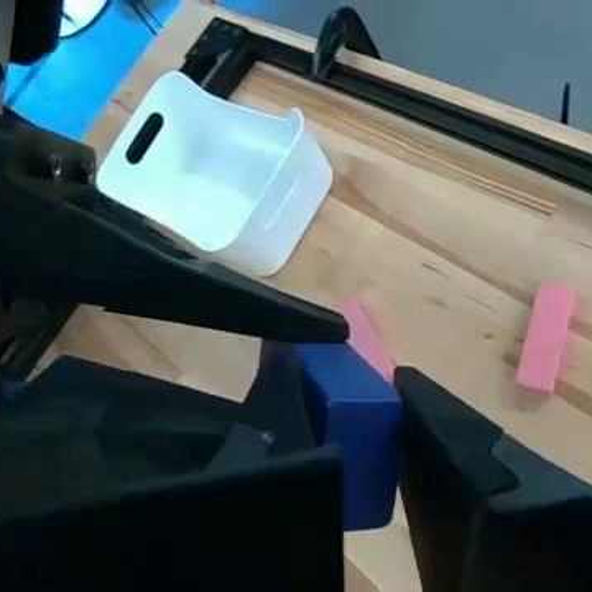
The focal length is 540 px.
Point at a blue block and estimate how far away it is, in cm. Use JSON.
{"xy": [354, 403], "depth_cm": 9.1}
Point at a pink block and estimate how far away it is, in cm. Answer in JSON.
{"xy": [555, 298], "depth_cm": 36.9}
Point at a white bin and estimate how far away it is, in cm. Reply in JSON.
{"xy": [229, 180], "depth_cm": 54.0}
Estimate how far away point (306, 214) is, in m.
0.480
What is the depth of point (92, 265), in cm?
10.2
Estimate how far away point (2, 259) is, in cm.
9.8
